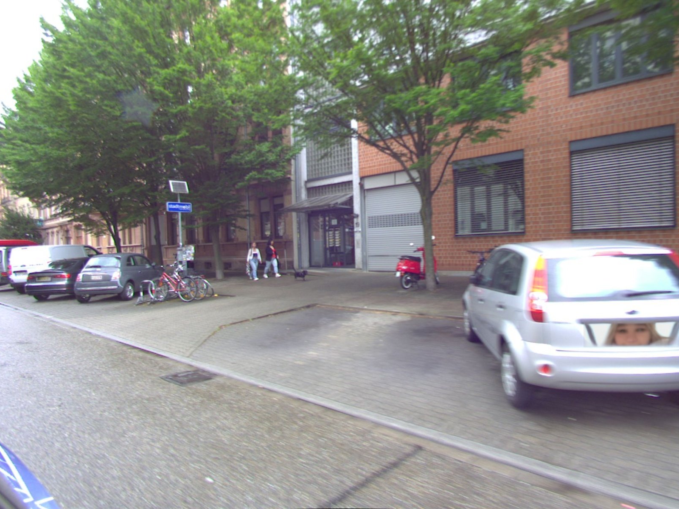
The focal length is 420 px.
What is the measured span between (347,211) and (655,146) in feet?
34.9

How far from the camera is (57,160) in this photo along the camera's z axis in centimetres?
1651

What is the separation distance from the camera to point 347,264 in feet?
71.1

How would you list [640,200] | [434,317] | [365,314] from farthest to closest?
[640,200]
[365,314]
[434,317]

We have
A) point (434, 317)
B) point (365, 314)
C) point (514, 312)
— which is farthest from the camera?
point (365, 314)

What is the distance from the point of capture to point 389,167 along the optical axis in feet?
52.4

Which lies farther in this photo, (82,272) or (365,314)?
(82,272)

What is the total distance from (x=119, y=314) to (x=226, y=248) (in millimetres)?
12329

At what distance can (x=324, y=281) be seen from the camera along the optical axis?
48.5ft

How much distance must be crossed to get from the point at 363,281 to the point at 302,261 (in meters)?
5.86

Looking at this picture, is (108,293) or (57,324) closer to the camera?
(57,324)

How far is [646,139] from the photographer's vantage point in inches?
420

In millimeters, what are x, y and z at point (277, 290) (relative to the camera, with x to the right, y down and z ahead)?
(-2011, 1134, 13802)

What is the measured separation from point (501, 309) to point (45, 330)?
9.36 m

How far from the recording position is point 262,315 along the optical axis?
9.40 m

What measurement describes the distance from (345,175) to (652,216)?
1085 centimetres

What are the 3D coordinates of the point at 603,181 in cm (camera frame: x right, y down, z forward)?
(712, -191, 1133)

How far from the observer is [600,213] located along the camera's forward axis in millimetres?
11438

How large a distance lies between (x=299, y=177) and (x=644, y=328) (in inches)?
679

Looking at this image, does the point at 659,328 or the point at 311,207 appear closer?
the point at 659,328

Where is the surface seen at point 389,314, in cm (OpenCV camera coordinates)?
(106, 124, 898)

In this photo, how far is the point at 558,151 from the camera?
12.0 metres

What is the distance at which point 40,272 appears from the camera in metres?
14.3
